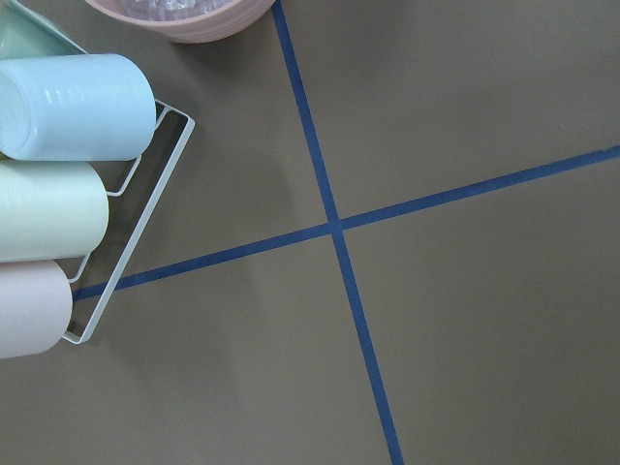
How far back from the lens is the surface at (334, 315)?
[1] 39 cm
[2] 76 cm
1
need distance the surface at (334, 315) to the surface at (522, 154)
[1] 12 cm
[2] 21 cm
2
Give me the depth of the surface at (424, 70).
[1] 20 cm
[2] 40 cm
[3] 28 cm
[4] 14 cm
2
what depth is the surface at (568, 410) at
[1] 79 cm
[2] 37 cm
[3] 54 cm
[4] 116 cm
2
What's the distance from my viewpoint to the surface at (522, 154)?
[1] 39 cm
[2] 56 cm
1
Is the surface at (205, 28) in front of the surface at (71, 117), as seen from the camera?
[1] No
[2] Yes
1
